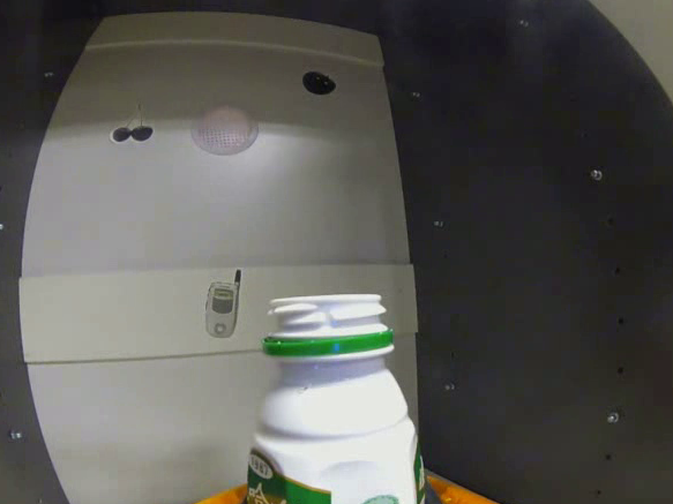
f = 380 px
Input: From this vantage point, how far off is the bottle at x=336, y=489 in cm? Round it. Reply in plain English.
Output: The estimated depth of the bottle at x=336, y=489 from the camera is 7 cm.
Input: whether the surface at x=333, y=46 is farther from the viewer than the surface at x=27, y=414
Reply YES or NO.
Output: YES
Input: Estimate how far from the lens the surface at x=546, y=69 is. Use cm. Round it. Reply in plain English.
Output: Measured from the camera, the surface at x=546, y=69 is 20 cm away.
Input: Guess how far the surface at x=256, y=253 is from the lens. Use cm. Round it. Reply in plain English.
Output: In this image, the depth of the surface at x=256, y=253 is roughly 31 cm.
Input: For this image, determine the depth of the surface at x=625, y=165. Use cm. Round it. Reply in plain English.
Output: The distance between the lens and the surface at x=625, y=165 is 15 cm.
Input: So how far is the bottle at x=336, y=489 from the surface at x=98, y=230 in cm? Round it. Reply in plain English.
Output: Measured point to point, the bottle at x=336, y=489 and the surface at x=98, y=230 are 28 cm apart.
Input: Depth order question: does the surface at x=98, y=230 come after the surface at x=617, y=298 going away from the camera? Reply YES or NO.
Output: YES
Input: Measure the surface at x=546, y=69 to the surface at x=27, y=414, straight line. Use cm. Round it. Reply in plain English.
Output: The segment joining the surface at x=546, y=69 and the surface at x=27, y=414 has a length of 46 cm.
